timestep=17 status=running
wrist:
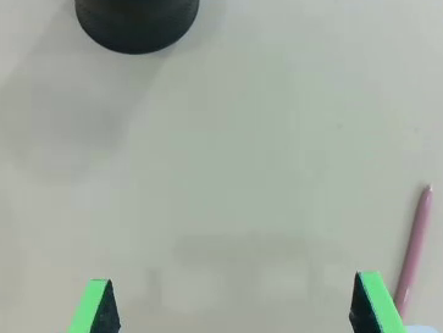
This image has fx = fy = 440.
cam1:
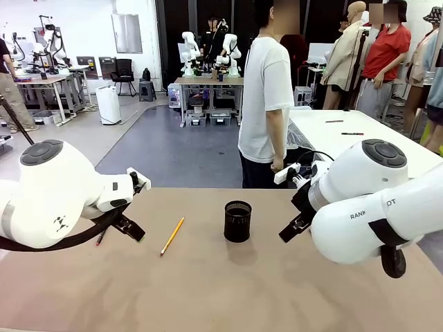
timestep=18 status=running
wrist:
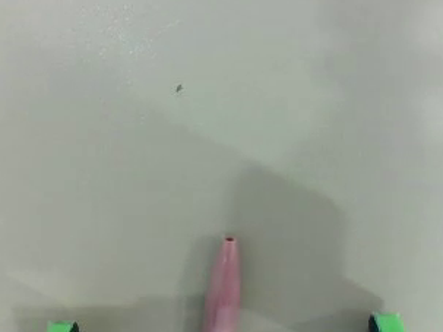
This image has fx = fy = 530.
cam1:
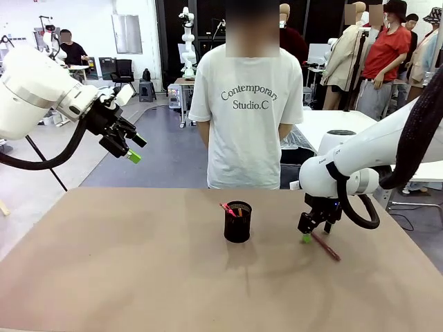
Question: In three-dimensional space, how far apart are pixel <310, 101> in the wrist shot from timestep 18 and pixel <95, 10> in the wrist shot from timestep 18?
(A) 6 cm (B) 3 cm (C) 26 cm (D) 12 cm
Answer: (A) 6 cm

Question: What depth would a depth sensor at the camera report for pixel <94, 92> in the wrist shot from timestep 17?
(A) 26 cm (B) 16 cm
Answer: (A) 26 cm

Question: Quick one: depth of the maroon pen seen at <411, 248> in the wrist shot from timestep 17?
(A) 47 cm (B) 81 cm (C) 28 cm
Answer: (C) 28 cm

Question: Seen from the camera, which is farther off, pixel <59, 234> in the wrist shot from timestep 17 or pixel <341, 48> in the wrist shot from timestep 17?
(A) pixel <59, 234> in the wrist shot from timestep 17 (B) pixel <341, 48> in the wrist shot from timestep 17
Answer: (B) pixel <341, 48> in the wrist shot from timestep 17

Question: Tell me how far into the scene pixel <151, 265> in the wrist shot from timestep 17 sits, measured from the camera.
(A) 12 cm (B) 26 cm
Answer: (B) 26 cm

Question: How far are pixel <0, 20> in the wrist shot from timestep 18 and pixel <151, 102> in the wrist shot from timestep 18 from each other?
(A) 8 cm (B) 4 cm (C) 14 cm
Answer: (B) 4 cm

